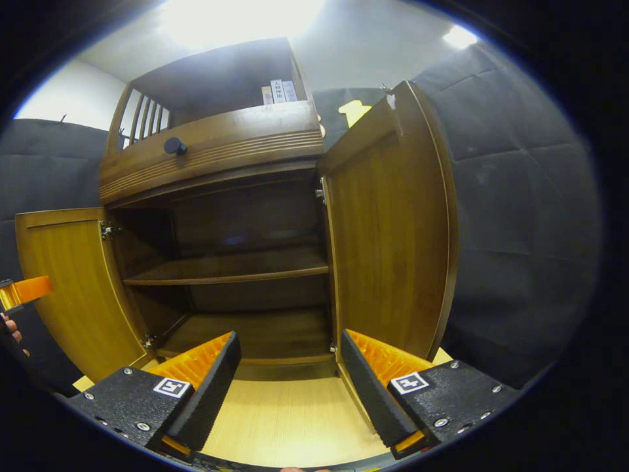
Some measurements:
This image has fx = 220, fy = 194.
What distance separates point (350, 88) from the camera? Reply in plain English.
I'd say 102.0 centimetres.

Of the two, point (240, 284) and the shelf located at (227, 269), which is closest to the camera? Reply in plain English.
Pretty sure it's the shelf located at (227, 269).

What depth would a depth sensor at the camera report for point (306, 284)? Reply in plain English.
The camera is 79.6 centimetres from point (306, 284).

